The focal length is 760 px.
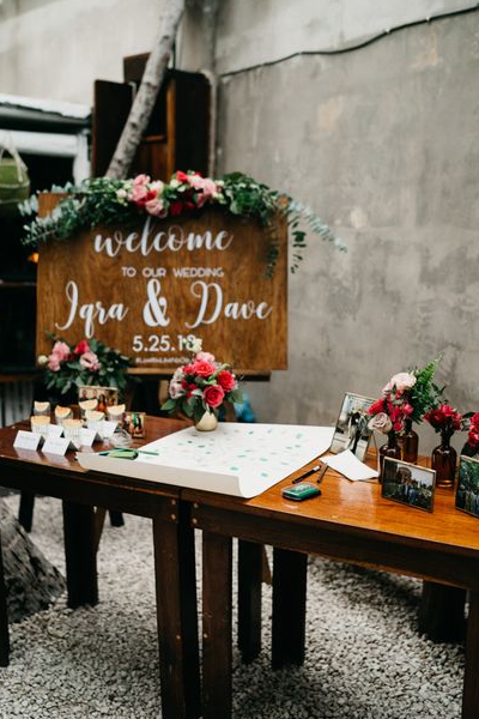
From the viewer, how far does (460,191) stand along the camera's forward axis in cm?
369

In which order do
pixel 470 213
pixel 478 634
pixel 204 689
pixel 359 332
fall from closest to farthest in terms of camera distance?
1. pixel 478 634
2. pixel 204 689
3. pixel 470 213
4. pixel 359 332

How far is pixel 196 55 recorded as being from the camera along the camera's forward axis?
5.32 meters

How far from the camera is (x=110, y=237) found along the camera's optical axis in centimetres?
339

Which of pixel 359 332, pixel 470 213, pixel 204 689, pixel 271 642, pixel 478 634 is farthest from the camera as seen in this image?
pixel 359 332

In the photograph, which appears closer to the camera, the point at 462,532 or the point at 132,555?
the point at 462,532

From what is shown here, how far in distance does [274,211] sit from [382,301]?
3.49 feet

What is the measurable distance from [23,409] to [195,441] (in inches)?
110

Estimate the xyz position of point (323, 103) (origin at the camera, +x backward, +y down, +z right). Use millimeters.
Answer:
(-4415, -1477, 488)

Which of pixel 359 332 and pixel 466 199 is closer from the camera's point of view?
pixel 466 199

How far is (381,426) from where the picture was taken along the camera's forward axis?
7.64ft

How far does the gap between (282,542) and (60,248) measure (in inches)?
72.6

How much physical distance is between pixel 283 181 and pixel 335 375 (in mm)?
1262

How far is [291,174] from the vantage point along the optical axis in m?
4.69

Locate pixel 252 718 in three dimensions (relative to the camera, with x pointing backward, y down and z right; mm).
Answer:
(-2577, 1215, 43)

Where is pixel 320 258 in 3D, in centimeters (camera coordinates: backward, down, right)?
(-454, -60, 48)

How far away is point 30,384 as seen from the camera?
17.2ft

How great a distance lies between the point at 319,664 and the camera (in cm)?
293

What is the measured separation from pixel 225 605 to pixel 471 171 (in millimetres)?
2393

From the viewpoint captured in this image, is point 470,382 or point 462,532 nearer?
point 462,532

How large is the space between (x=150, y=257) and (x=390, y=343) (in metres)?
1.47

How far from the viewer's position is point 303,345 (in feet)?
15.5

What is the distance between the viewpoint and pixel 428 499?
2083 mm
